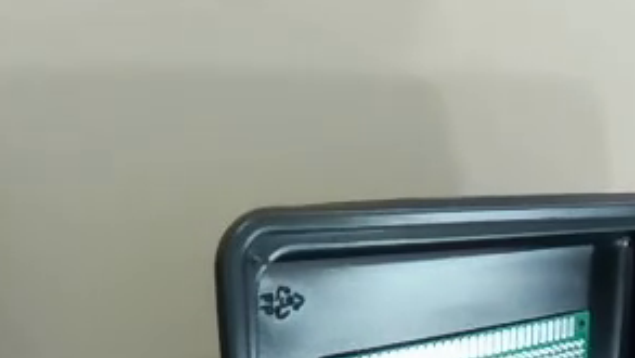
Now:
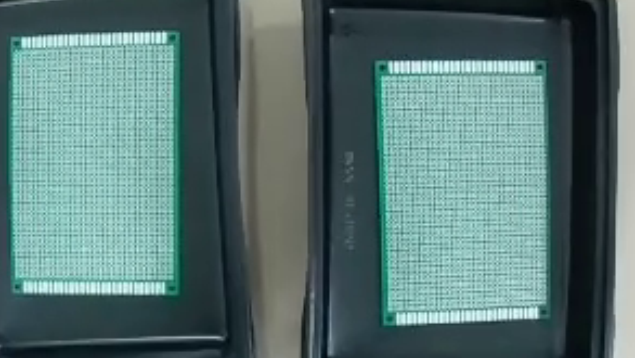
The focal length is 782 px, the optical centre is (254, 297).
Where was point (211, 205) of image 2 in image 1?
out of view
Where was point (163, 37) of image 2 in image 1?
out of view
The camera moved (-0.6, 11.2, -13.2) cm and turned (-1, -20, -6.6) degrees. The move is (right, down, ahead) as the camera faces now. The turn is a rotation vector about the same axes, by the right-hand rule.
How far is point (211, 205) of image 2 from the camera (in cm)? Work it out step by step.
In image 1: out of view, so can't triangulate
Depth ≈ 34.6 cm
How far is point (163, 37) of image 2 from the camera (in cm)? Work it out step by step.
In image 1: out of view, so can't triangulate
Depth ≈ 33.4 cm
